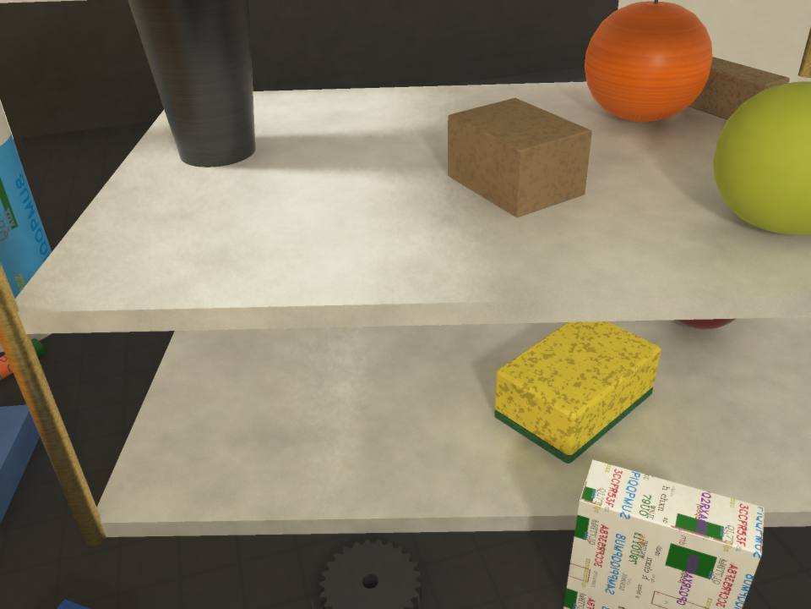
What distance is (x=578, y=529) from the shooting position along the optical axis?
349 millimetres

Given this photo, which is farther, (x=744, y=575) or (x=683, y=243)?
(x=683, y=243)

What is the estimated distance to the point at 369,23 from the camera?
1016mm

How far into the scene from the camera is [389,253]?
379 millimetres

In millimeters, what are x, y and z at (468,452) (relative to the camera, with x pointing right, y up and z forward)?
(39, -92, 465)

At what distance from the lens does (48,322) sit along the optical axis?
13.72 inches

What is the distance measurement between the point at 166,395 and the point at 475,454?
0.218 meters

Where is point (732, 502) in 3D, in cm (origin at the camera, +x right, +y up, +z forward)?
(14.6, -8.9, 33.4)

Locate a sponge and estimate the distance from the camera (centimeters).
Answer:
(575, 386), 45.2 centimeters

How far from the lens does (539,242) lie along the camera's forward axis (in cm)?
38.4

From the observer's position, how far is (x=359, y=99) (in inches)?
22.59

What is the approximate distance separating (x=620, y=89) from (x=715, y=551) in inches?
11.56

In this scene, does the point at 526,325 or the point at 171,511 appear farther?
the point at 526,325

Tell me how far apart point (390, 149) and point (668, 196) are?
17.8 cm

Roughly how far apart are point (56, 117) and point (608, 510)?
0.900 meters

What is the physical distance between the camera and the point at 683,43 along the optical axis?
465mm

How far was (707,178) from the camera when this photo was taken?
0.440 m

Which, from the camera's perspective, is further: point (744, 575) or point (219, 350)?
point (219, 350)
